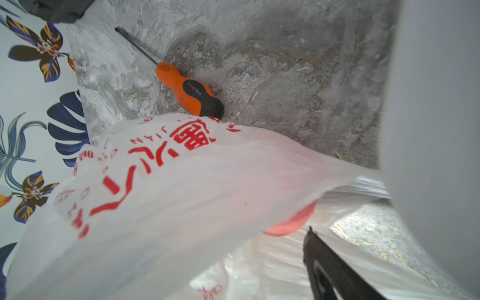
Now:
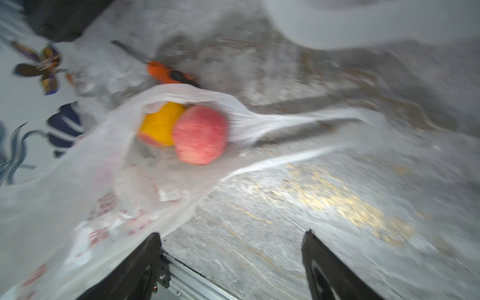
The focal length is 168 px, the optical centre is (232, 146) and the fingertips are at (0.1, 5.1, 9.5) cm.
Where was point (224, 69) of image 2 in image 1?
[259, 87]
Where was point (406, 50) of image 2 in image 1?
out of view
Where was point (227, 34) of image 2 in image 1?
[268, 39]
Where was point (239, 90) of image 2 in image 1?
[280, 120]
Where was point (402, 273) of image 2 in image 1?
out of view
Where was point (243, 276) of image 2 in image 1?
out of view
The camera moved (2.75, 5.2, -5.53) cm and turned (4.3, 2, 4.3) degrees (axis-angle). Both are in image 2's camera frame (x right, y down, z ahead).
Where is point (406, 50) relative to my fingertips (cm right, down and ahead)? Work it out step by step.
Match in image 1: out of view, so can't triangulate
Estimated depth ≈ 13.5 cm
Right of the camera ≈ 14.0 cm
Down from the camera ≈ -7.2 cm
From the fingertips = (right, down, depth) - fingertips = (14.0, -7.2, 13.5) - (0.1, 5.1, 9.5) = (13.9, -12.3, 4.0) cm
Between the fingers? no
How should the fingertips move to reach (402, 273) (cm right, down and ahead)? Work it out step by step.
Match in image 1: out of view, so can't triangulate
Estimated depth ≈ 16.2 cm
Right of the camera ≈ 16.4 cm
Down from the camera ≈ 11.3 cm
From the fingertips = (right, down, depth) - fingertips = (16.4, 11.3, 16.2) - (0.1, 5.1, 9.5) = (16.3, 6.2, 6.7) cm
Between the fingers? no
